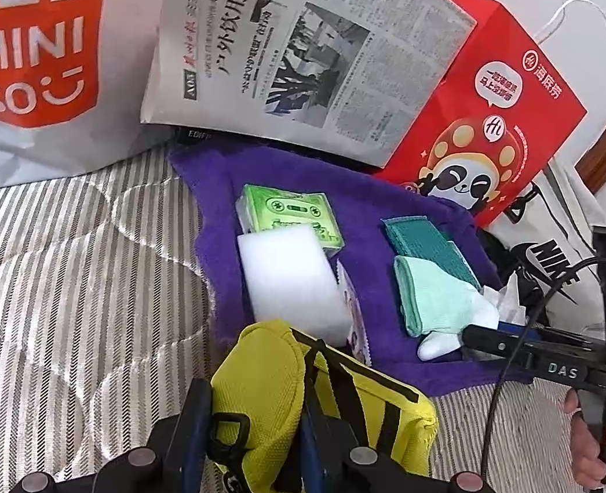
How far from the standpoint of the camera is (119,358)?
0.561ft

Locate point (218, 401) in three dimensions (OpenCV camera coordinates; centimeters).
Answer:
(-2.7, 5.0, 10.4)

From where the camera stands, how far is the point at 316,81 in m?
0.284

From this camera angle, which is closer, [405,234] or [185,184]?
[185,184]

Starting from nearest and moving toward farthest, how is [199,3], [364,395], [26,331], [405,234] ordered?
[364,395] < [26,331] < [199,3] < [405,234]

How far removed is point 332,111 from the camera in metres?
0.309

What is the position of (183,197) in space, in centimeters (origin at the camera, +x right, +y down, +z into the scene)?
(-9.5, -4.1, 27.5)

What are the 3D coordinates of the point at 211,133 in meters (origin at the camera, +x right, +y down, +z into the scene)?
(-0.072, -0.096, 0.279)

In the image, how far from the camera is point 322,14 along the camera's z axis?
0.243 meters

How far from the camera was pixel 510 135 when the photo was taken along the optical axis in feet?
1.211

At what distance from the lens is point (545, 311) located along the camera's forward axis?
0.469 meters

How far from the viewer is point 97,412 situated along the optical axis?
14.6cm

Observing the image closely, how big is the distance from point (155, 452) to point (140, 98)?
22.9 centimetres

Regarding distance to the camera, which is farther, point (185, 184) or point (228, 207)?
point (185, 184)

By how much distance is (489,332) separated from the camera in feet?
0.790

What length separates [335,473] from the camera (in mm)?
68

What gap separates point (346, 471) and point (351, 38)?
0.301 meters

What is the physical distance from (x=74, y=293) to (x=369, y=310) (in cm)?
21.7

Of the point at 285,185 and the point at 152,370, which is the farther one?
the point at 285,185

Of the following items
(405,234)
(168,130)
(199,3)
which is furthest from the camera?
(405,234)

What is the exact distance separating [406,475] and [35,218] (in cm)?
26.0

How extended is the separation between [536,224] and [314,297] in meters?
0.427

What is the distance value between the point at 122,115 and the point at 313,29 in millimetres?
162
